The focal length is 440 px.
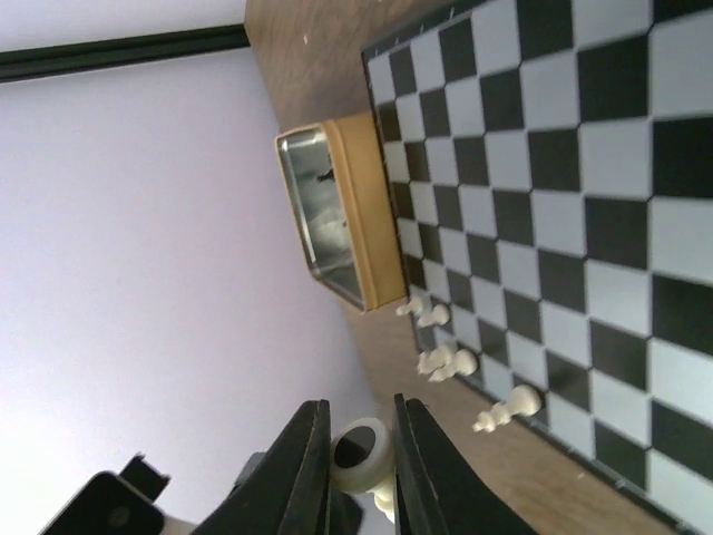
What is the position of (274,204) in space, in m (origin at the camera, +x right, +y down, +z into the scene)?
(-0.135, -0.107, 0.738)

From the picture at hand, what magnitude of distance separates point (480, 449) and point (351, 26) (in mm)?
408

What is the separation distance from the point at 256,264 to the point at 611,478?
1.888ft

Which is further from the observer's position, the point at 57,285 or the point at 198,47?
the point at 198,47

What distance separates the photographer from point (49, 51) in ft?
2.094

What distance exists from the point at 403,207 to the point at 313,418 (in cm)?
30.0

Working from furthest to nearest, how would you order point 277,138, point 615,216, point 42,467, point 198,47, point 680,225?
point 198,47 > point 42,467 > point 277,138 > point 615,216 > point 680,225

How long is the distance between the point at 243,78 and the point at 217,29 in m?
0.084

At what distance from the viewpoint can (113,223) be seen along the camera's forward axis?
65.8 centimetres

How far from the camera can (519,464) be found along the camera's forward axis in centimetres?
36.0

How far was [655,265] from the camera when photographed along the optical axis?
18.2 centimetres

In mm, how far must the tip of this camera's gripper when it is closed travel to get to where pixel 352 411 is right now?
671

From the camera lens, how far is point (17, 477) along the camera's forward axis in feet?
1.910

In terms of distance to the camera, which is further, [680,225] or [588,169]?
[588,169]

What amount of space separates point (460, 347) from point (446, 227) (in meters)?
0.101

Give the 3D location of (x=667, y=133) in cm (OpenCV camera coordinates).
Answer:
(11.8, -5.1, 16.2)

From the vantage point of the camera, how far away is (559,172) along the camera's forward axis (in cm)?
21.2

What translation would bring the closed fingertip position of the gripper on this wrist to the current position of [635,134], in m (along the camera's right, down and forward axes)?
(0.111, -0.088, 0.078)

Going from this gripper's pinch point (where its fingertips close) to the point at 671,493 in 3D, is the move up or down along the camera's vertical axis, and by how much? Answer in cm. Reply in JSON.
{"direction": "down", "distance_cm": 7.7}

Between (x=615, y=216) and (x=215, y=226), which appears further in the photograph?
(x=215, y=226)

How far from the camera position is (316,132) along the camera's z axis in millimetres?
501

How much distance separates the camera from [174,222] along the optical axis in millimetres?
685

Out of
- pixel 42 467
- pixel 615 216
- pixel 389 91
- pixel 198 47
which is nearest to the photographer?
pixel 615 216

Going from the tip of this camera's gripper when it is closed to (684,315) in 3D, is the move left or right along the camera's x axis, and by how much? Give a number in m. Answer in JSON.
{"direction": "right", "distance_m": 0.135}

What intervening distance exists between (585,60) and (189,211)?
627 millimetres

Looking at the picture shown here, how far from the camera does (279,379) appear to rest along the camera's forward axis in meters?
0.703

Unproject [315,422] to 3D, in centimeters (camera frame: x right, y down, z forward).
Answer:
(-0.7, 2.9, 8.1)
